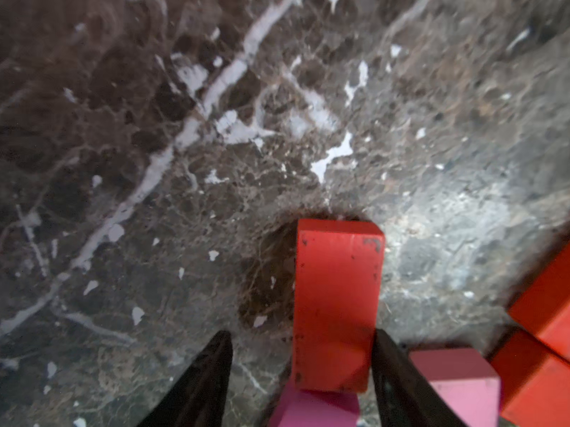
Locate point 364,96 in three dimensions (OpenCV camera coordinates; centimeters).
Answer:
(2.9, -4.0, 8.4)

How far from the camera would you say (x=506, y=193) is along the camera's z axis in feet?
0.28

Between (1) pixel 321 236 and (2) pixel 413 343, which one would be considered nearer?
(1) pixel 321 236

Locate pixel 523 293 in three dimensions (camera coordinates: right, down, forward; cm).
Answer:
(9.7, 3.0, 9.2)

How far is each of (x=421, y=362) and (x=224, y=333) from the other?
0.08 m

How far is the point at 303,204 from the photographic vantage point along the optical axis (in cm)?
9.4

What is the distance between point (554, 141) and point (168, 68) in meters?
0.14

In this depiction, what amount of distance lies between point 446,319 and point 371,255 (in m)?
0.05

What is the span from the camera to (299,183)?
0.304 feet

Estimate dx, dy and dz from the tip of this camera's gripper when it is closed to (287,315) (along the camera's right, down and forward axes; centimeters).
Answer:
(-0.5, -0.7, 0.9)

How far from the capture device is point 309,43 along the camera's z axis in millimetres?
82

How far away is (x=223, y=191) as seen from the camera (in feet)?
0.32

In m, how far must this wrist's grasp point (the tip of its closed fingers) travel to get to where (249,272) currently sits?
0.03

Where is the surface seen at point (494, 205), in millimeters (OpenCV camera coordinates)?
(80, -3, 86)

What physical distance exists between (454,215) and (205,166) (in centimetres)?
9.8

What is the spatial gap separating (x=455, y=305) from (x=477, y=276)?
0.047 ft

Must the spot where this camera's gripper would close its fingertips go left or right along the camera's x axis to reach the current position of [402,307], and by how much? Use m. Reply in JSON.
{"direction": "right", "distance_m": 0.044}

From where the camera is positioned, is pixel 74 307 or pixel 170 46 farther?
pixel 74 307

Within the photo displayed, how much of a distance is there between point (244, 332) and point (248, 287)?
0.068 ft

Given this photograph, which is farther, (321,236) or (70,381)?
(70,381)

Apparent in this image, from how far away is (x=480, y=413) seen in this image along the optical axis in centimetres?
8.9

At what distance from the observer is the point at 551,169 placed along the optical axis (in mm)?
82

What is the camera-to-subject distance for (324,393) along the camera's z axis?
0.10 metres

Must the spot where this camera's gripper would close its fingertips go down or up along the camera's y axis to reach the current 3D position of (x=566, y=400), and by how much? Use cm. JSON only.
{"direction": "down", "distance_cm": 1.8}

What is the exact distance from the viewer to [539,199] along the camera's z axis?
84 millimetres
